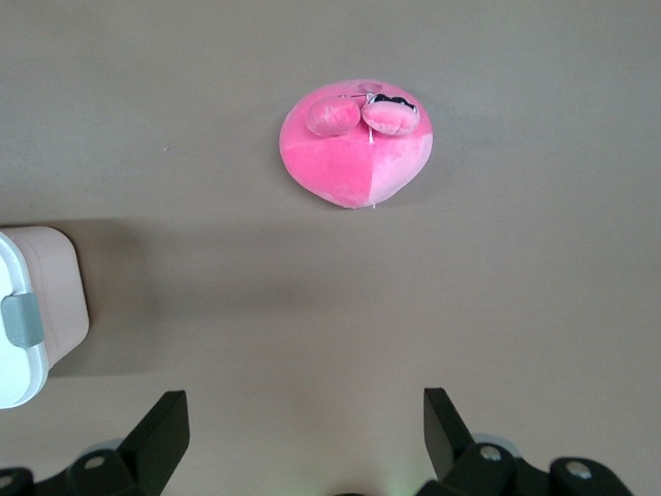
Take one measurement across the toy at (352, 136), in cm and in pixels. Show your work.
Real span ≈ 15.2 cm
Edges: (310, 94), (402, 186)
Apparent span = √((402 − 310)² + (186 − 94)²) = 130 px
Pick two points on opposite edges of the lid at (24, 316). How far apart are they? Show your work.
Real span ≈ 18.2 cm
Edges: (24, 259), (24, 402)
Apparent span = 402 − 259 = 143 px
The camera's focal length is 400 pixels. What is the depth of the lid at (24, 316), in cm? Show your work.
Depth = focal length × real span / apparent span = 400 × 18.2 / 143 = 50.9 cm
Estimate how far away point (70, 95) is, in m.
0.568
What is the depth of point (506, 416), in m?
0.648
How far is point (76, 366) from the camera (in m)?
0.661
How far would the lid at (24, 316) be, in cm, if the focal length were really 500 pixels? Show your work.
Depth = focal length × real span / apparent span = 500 × 18.2 / 143 = 63.6 cm
